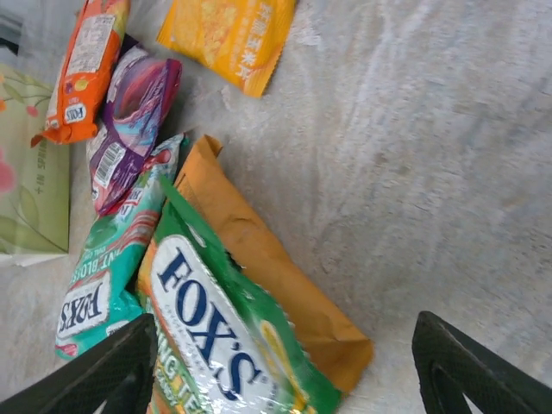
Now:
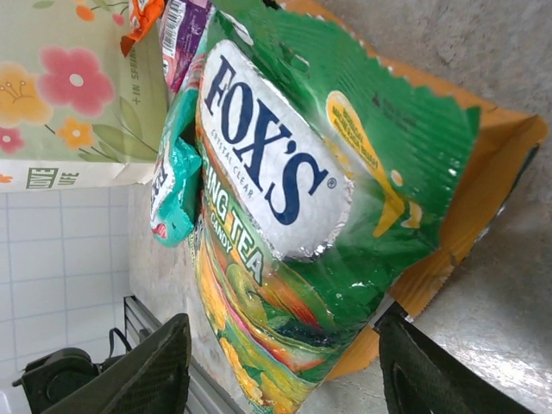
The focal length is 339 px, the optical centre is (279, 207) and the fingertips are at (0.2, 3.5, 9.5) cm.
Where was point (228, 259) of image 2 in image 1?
[172, 410]
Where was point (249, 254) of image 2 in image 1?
[195, 413]
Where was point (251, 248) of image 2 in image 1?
[198, 410]
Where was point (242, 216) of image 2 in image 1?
[192, 384]
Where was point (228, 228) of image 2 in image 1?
[176, 387]
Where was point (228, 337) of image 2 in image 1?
out of view
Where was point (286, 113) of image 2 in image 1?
[233, 321]
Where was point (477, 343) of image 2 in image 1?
out of view
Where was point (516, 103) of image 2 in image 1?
[361, 311]
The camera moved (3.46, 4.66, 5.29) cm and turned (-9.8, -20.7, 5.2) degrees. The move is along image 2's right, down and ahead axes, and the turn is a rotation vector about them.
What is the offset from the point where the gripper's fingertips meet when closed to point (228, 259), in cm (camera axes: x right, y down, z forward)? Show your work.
In image 1: (172, 410)
Lens distortion: small
With the camera's turn undone = (172, 410) rotated by (9.8, 20.7, -5.2) degrees = (315, 335)
Parallax in x = 315 − 228 = 87 px
Pixels from centre = 315 − 279 = 36 px
Depth = (focal length × move right − pixels from centre × move ahead) ÷ parallax = (339 × 3.46 − 36 × 5.29) ÷ 87 = (1172.94 − 190.44) ÷ 87 = 982.5 ÷ 87 = 11.3 cm
Right of the camera = (x − centre x) × depth ÷ focal length = (228 − 279) × 11.3 ÷ 339 = -1.7 cm
Down from the camera = (y − centre y) × depth ÷ focal length = (259 − 207) × 11.3 ÷ 339 = 1.7 cm
Offset = (right, down, depth) − fingertips = (-1.7, 1.7, 11.3) − (0.2, 3.5, 9.5) = (-1.9, -1.8, 1.8) cm
Between the fingers? no
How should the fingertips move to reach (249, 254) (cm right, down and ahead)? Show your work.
In image 1: (195, 413)
Lens distortion: small
With the camera's turn undone = (195, 413) rotated by (9.8, 20.7, -5.2) degrees = (336, 339)
Parallax in x = 336 − 249 = 87 px
Pixels from centre = 336 − 279 = 57 px
Depth = (focal length × move right − pixels from centre × move ahead) ÷ parallax = (339 × 3.46 − 57 × 5.29) ÷ 87 = (1172.94 − 301.53) ÷ 87 = 871.41 ÷ 87 = 10.0 cm
Right of the camera = (x − centre x) × depth ÷ focal length = (249 − 279) × 10.0 ÷ 339 = -0.9 cm
Down from the camera = (y − centre y) × depth ÷ focal length = (254 − 207) × 10.0 ÷ 339 = 1.4 cm
Offset = (right, down, depth) − fingertips = (-0.9, 1.4, 10.0) − (0.2, 3.5, 9.5) = (-1.1, -2.1, 0.5) cm
Between the fingers? maybe
